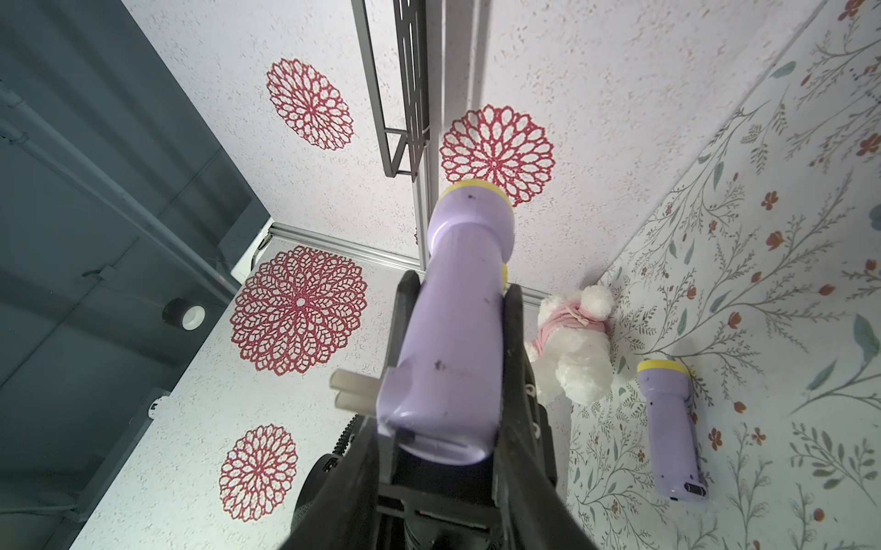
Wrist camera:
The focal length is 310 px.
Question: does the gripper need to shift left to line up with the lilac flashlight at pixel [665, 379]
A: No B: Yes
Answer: A

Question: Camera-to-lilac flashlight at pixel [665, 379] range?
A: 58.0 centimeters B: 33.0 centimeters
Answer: B

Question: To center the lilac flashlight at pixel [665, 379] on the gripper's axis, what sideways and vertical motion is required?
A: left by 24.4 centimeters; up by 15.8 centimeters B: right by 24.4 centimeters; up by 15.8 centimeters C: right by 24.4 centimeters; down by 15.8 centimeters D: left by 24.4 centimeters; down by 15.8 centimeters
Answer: C

